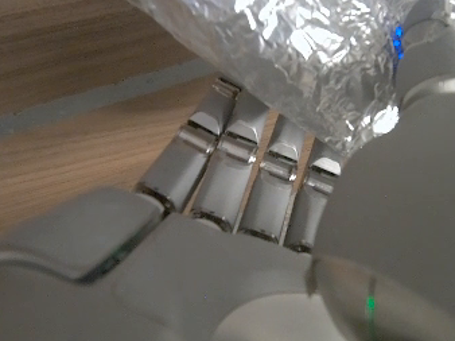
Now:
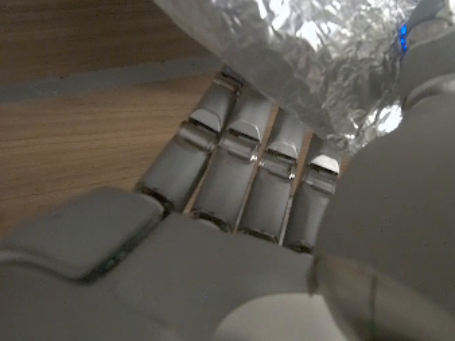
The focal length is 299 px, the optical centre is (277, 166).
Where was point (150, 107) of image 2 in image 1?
[113, 130]
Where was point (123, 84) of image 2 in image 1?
[80, 111]
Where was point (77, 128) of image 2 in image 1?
[42, 164]
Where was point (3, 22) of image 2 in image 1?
out of view
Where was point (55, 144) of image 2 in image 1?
[22, 184]
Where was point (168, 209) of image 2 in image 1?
on the gripper
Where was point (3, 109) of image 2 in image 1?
out of view
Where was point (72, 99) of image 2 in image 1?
[30, 134]
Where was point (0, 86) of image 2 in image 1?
out of view
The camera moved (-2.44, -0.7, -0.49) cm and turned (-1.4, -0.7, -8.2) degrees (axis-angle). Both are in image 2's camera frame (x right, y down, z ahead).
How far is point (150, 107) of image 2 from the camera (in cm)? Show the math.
Same point in image 1: (113, 130)
Lens distortion: small
Without the rotation = (113, 130) rotated by (1.4, 0.7, 8.2) degrees = (124, 100)
Parallax in x = 124 − 150 = -26 px
Pixels from centre = 124 − 277 = -153 px
Depth = (focal length × move right − pixels from centre × move ahead) / parallax = (299 × (-2.44) − (-153) × (-0.49)) / (-26) = (-729.56 − 74.97) / (-26) = -804.53 / (-26) = 30.9 cm
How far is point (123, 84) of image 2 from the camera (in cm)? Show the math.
Same point in image 1: (80, 111)
Lens distortion: small, but non-square pixels can throw off triangulation
Depth ≈ 28.1 cm
